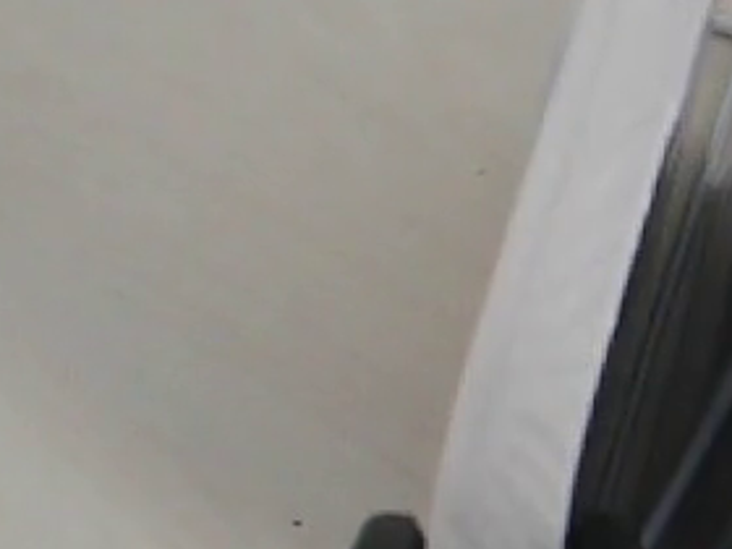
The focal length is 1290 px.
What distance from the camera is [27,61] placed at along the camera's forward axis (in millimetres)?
344

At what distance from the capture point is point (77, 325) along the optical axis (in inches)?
12.80

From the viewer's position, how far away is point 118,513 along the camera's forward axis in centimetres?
31.3

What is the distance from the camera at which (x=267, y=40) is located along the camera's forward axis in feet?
1.118

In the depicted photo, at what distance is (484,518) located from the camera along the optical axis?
0.101 metres

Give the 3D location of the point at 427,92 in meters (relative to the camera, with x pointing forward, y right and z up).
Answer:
(0.334, 0.016, 0.047)

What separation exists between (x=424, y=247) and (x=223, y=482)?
0.075m

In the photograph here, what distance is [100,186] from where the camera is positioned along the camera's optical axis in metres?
0.334

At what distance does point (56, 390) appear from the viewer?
32.1 centimetres

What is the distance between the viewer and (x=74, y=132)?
338 mm

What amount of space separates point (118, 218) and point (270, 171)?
0.129 ft

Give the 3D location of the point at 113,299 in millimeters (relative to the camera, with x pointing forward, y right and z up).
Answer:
(326, -62, -6)

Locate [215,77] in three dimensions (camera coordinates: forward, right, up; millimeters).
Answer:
(339, -38, 51)

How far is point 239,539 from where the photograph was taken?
309mm

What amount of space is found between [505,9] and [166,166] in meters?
0.097

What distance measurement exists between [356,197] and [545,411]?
22.8cm

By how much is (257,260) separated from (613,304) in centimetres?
22.6
